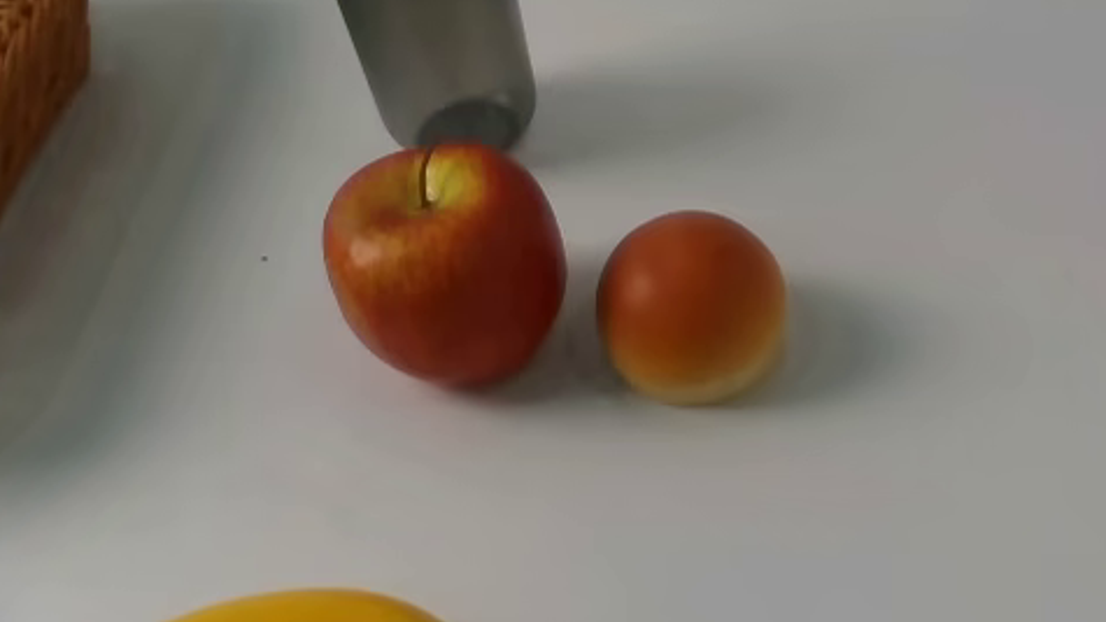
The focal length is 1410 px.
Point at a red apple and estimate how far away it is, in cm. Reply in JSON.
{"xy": [445, 262], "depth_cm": 45.2}
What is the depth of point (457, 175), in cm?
46.5
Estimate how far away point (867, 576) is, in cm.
43.5
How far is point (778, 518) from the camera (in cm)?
45.1
